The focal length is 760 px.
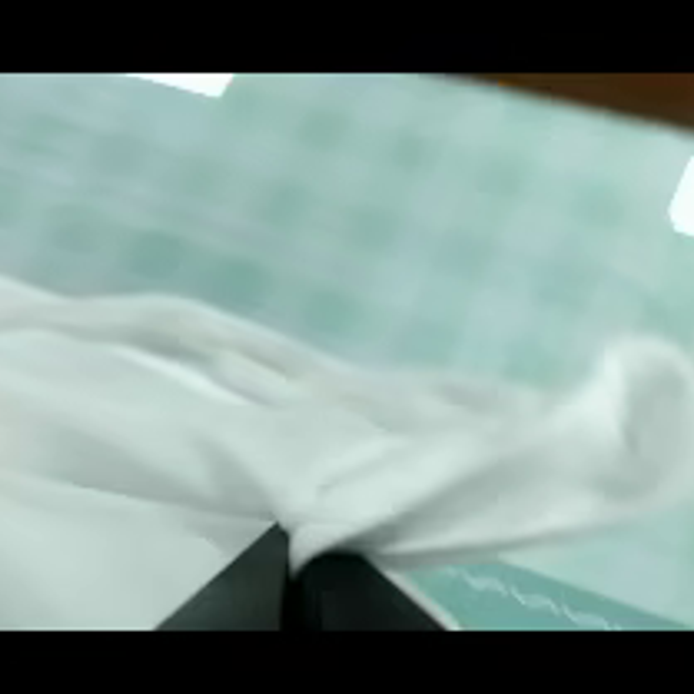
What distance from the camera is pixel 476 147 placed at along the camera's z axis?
2.189ft

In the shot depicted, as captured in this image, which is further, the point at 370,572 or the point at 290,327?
the point at 290,327

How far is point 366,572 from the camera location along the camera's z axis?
0.156m

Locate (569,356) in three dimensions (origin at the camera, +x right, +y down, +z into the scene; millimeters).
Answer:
(169, 8, 595)

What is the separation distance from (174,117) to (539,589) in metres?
0.510

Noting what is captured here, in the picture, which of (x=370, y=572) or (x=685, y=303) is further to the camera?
(x=685, y=303)

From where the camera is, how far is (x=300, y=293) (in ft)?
2.074

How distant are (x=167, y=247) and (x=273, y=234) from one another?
93 mm

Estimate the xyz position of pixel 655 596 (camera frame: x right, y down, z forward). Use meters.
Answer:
(0.210, 0.170, 0.528)

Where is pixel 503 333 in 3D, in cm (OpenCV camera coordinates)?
(12.1, -1.0, 60.6)

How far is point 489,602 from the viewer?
53.5cm

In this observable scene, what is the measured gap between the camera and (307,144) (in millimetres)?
683

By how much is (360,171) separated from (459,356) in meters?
0.189

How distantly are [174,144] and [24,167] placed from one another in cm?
14.3

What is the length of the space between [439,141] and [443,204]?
0.062 m

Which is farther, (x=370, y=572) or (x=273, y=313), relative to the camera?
(x=273, y=313)

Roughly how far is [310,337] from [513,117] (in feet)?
0.848

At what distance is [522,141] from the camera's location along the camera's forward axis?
2.184 ft

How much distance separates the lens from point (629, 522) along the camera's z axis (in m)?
0.550

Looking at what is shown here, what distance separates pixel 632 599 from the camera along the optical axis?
0.528 m

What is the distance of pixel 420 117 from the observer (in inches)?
26.87
